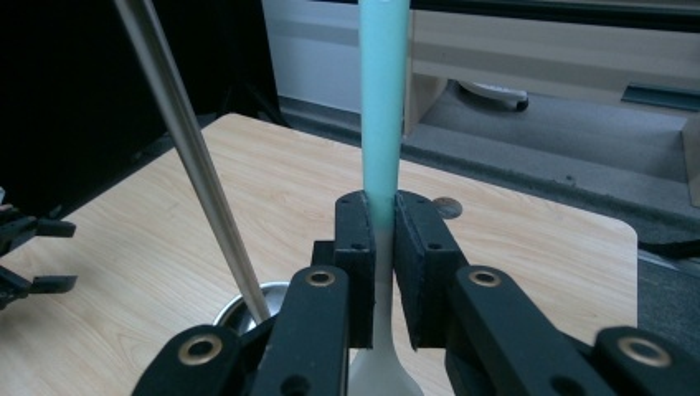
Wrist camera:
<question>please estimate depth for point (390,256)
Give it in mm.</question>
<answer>around 119 mm</answer>
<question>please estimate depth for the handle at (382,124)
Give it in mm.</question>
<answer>around 89 mm</answer>
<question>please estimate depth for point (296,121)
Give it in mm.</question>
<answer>around 2008 mm</answer>
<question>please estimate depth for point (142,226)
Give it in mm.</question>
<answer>around 567 mm</answer>
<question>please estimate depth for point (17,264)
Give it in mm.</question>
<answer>around 524 mm</answer>
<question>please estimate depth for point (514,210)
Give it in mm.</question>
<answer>around 542 mm</answer>
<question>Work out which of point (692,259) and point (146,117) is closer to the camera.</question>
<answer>point (692,259)</answer>
